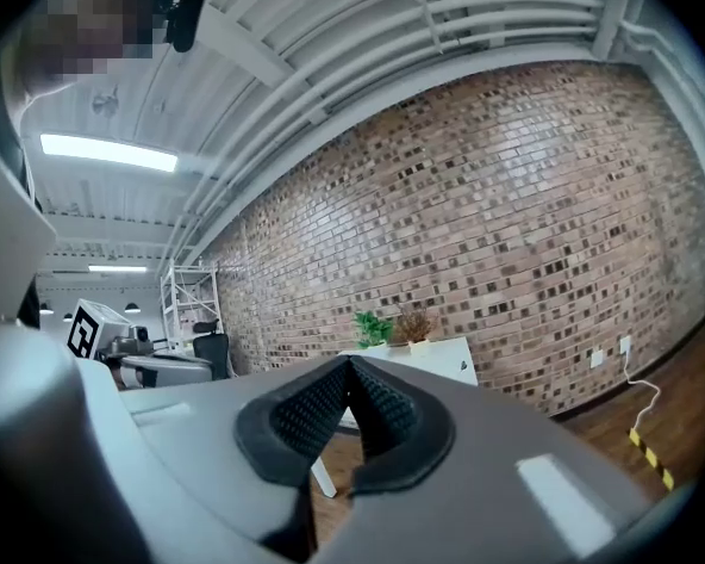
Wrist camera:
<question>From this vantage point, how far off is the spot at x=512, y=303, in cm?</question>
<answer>about 74.3 centimetres</answer>
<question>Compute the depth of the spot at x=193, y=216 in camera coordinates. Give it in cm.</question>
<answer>about 184.6 centimetres</answer>
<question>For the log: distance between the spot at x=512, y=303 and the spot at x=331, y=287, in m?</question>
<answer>about 1.101 metres</answer>
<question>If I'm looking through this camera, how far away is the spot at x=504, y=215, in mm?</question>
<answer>about 732 millimetres</answer>
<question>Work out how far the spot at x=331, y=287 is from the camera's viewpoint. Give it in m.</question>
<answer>about 1.264 metres</answer>
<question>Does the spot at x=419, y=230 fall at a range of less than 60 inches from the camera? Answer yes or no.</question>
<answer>yes</answer>
